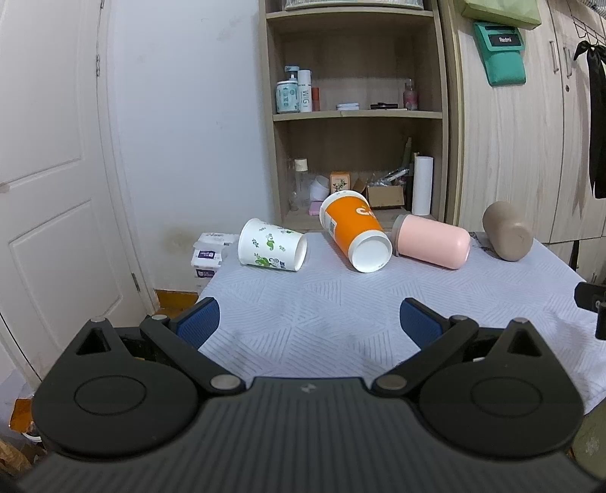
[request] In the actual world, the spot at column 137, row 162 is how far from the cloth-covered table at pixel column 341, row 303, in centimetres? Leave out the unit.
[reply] 124.1
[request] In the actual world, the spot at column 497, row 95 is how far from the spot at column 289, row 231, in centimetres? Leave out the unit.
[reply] 64.5
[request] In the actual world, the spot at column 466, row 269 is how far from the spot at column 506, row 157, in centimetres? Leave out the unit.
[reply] 45.9
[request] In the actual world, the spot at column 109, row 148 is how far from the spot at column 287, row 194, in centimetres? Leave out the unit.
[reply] 92.5
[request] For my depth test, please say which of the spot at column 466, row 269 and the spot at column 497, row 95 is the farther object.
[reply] spot at column 497, row 95
